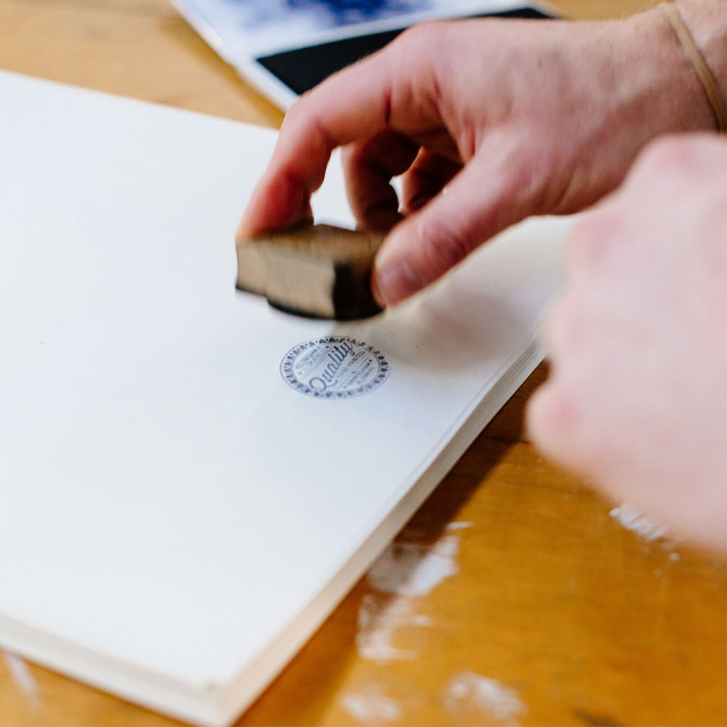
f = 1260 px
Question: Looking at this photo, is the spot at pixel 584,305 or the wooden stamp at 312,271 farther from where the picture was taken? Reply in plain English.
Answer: As for the spot at pixel 584,305 and the wooden stamp at 312,271, the farther away is the wooden stamp at 312,271.

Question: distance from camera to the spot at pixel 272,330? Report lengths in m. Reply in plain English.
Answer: Relative to the camera, the spot at pixel 272,330 sits at a depth of 0.465 m.

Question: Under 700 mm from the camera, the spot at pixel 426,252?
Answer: yep

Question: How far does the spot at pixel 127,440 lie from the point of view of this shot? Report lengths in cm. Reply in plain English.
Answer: From where the picture was taken, the spot at pixel 127,440 is about 41.6 cm away.

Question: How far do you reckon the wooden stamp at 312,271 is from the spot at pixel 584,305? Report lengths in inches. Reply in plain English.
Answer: The vector from the wooden stamp at 312,271 to the spot at pixel 584,305 has a length of 4.9 in.

